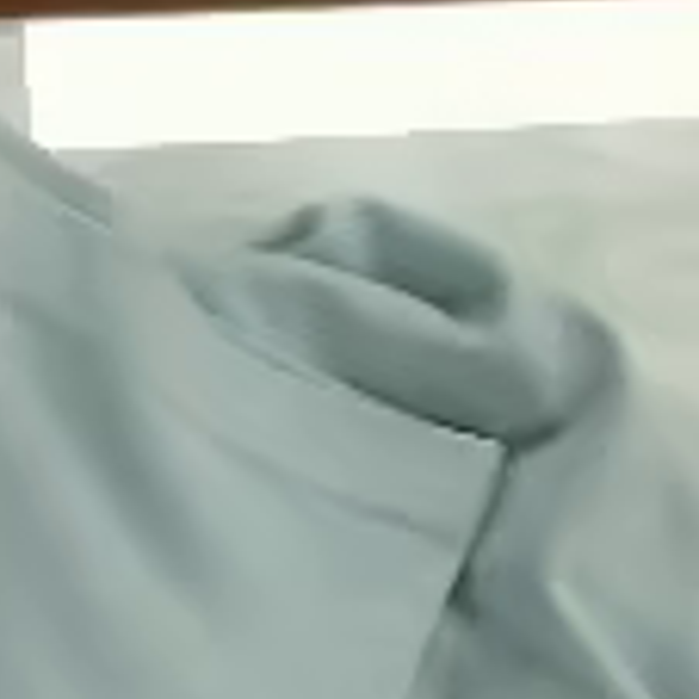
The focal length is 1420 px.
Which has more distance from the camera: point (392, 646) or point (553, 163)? point (553, 163)
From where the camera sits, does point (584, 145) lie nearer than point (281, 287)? Nope
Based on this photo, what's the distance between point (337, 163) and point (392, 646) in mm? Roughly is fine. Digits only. 129
